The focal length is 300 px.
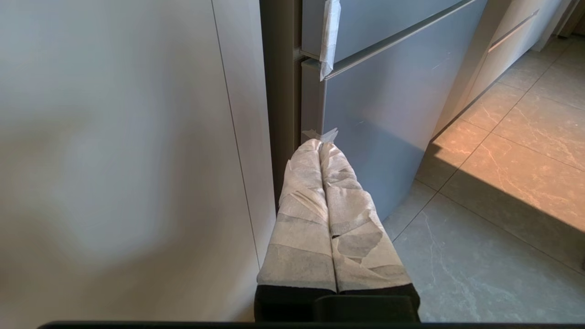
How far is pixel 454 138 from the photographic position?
1516 mm

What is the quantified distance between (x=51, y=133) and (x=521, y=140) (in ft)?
6.126

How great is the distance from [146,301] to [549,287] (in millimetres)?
1222

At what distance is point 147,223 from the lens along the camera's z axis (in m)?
0.412

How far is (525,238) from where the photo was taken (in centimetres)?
111.4

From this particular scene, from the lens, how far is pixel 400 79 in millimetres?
576

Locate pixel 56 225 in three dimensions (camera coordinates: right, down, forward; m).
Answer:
(-0.249, 0.063, 0.322)

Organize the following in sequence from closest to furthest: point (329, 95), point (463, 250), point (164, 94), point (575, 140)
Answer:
point (164, 94) → point (329, 95) → point (463, 250) → point (575, 140)

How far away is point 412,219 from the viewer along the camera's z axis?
117.8 centimetres

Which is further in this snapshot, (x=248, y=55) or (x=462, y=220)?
(x=462, y=220)

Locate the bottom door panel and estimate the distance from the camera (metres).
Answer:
(380, 119), 0.603 metres

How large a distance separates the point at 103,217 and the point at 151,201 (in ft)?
0.191

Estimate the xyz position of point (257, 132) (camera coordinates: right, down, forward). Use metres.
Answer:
(-0.052, -0.056, 0.479)

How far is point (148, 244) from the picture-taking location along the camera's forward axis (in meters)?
0.435

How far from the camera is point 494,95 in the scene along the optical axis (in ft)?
5.871

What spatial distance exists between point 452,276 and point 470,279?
0.060m

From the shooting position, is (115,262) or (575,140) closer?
(115,262)

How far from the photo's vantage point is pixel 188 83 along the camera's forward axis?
1.133 ft
